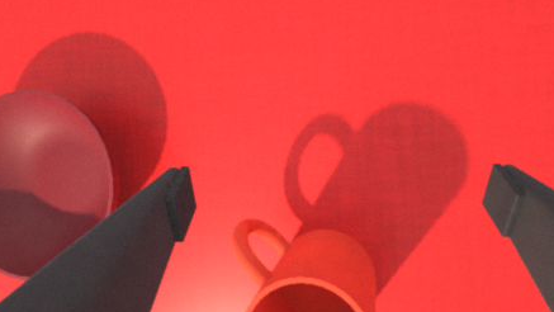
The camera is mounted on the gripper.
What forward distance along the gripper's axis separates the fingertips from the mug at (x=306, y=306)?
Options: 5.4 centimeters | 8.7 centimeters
8.7 centimeters
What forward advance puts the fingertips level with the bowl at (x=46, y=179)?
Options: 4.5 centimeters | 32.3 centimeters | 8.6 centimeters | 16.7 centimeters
16.7 centimeters
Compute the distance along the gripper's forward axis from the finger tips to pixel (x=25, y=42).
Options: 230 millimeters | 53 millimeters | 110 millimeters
230 millimeters
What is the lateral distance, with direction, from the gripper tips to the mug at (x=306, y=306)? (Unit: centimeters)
left by 1.4 centimeters
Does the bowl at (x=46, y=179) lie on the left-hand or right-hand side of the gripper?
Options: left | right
left
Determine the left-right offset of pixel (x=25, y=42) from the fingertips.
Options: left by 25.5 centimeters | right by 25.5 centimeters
left by 25.5 centimeters
